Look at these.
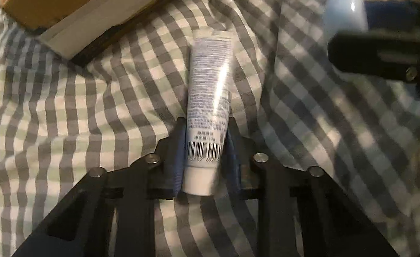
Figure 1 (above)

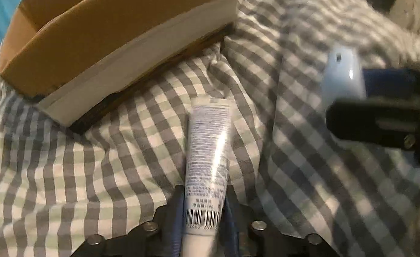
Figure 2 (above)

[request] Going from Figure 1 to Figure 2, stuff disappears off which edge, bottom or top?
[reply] bottom
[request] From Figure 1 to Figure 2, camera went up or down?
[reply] up
